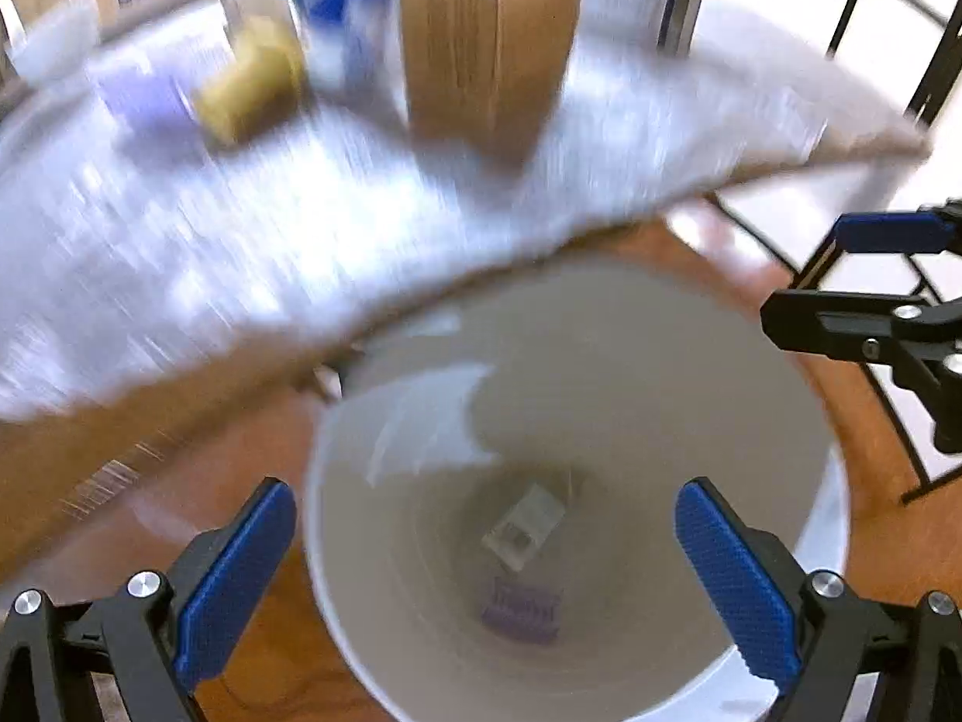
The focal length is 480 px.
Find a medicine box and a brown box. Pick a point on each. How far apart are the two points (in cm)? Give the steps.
Medicine box: at (523, 525), depth: about 39.6 cm
Brown box: at (487, 39), depth: about 13.1 cm
Offset in the image plane: about 25.1 cm
Depth offset = 39.6 - 13.1 = 26.5 cm
Total distance = sqrt(offset in the image plane^2 + depth offset^2) = sqrt(25.1^2 + 26.5^2) = 36.5 cm
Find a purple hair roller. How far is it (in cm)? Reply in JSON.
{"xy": [519, 610], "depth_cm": 36.5}
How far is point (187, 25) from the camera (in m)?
0.261
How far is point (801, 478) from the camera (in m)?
0.208
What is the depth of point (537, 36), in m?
0.144
